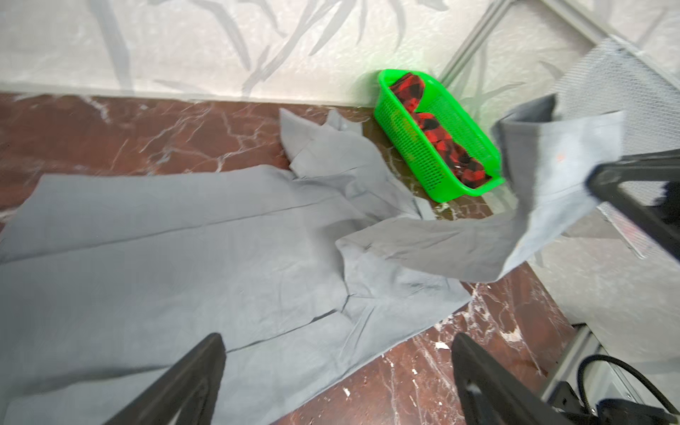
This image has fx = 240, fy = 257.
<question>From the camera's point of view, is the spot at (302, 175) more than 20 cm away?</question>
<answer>yes</answer>
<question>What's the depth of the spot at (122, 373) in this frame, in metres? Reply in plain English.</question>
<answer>The spot at (122, 373) sits 0.245 m from the camera.</answer>
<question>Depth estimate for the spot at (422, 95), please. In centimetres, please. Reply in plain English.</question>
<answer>The depth of the spot at (422, 95) is 71.2 cm.</answer>
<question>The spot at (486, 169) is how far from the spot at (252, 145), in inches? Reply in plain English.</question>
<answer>The actual distance between the spot at (252, 145) and the spot at (486, 169) is close to 23.8 in.</answer>
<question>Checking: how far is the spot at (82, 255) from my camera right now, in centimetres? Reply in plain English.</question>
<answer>Measured from the camera, the spot at (82, 255) is 27.9 cm away.</answer>
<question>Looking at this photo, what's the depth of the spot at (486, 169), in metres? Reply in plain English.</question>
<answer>From the lens, the spot at (486, 169) is about 0.655 m away.</answer>
